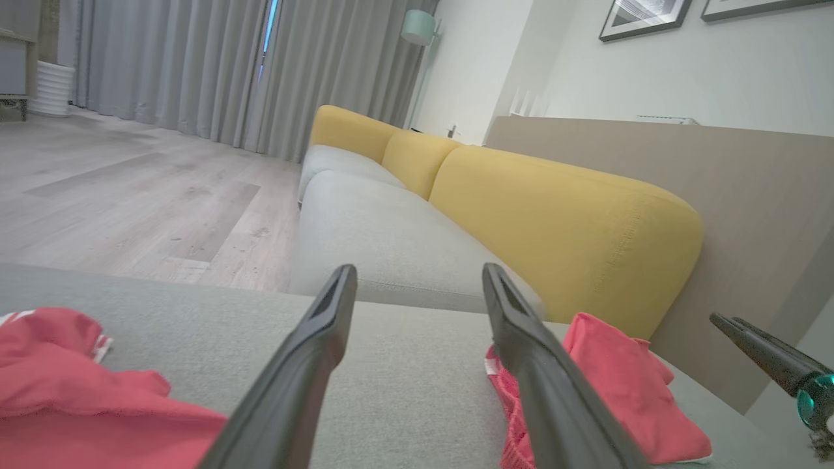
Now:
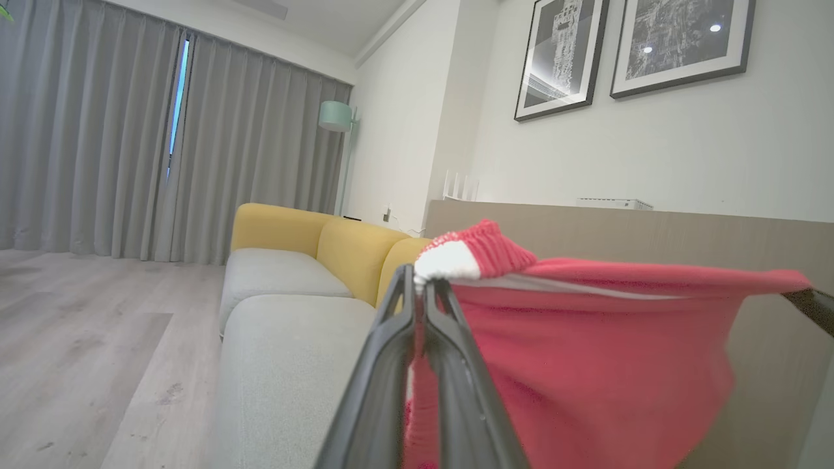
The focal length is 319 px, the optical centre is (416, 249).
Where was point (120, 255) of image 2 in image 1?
[217, 140]
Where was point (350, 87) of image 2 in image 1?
[437, 0]
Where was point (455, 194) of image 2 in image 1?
[522, 111]
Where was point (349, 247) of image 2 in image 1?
[412, 152]
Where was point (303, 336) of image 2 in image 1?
[367, 193]
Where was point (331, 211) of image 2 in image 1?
[400, 125]
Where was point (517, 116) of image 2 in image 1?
[602, 35]
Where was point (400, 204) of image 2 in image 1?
[466, 121]
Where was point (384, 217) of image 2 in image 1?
[449, 133]
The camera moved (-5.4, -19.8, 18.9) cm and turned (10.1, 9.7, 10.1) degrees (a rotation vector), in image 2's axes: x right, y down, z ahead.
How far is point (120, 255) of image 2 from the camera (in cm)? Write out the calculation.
Match in image 1: (217, 140)
Lens distortion: too large to triangulate
Depth by eye ≈ 255.6 cm
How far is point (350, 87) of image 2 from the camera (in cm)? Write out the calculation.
Match in image 1: (437, 0)
Lens distortion: small
Corrected for the turn = (437, 0) rotated by (-10.1, -9.7, -10.1) degrees = (348, 82)
Shift in y = 82 − 87 = -5 px, too small to triangulate
Depth by eye ≈ 331.2 cm
